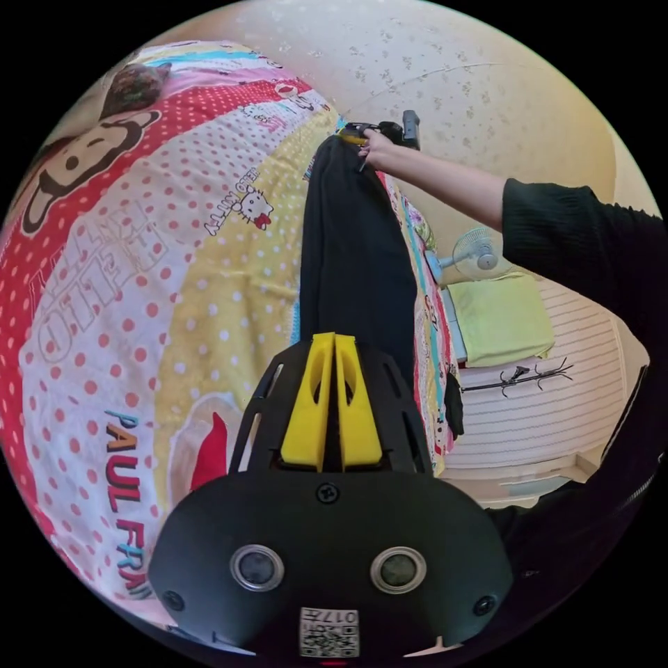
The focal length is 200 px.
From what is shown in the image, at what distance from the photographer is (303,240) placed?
0.235 m

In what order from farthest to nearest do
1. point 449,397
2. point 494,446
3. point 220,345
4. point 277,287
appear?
point 494,446 → point 449,397 → point 277,287 → point 220,345

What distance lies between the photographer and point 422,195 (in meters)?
1.120

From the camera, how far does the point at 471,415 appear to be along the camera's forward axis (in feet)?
6.411

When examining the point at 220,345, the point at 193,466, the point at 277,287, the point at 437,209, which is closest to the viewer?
the point at 193,466

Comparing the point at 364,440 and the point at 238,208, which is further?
the point at 238,208

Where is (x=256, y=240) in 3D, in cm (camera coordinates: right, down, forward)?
(-8.4, -10.5, 18.0)

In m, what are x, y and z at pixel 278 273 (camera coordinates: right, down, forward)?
(-0.062, -0.072, 0.197)

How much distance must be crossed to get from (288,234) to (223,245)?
9.4cm

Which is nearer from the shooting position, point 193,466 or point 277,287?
point 193,466

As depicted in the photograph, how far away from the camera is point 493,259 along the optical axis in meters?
1.013

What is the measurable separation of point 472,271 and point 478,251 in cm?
20.2

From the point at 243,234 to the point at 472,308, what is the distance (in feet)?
7.712

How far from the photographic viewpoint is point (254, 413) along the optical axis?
74mm

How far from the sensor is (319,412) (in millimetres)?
77

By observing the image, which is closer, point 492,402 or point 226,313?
point 226,313

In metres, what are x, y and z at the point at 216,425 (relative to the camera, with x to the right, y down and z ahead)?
(-0.087, 0.061, 0.119)

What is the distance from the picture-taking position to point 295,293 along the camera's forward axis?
0.211 m

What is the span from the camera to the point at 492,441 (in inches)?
67.41

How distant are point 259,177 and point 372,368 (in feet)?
0.894

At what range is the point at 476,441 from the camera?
1.825 meters

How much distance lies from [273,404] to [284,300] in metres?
0.140

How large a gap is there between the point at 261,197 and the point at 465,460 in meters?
2.869
